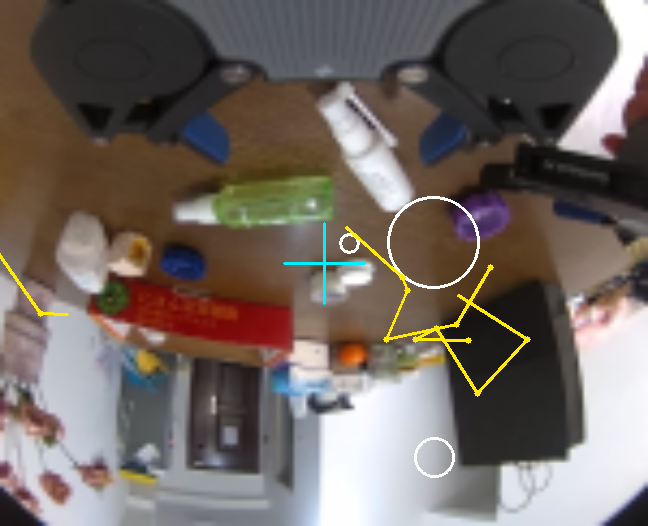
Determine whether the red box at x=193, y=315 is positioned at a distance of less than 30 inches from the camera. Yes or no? yes
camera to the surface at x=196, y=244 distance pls 12.1 inches
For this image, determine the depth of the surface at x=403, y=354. 32.5 inches
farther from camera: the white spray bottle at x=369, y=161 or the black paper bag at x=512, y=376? the black paper bag
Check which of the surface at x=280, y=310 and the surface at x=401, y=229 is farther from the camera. the surface at x=280, y=310
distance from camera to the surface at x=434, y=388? 126.5 inches
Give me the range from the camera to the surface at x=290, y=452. 120.4 inches
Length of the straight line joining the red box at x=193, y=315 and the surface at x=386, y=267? 11.1 inches
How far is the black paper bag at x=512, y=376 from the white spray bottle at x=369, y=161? 18.9 inches
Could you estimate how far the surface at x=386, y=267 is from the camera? 13.9 inches
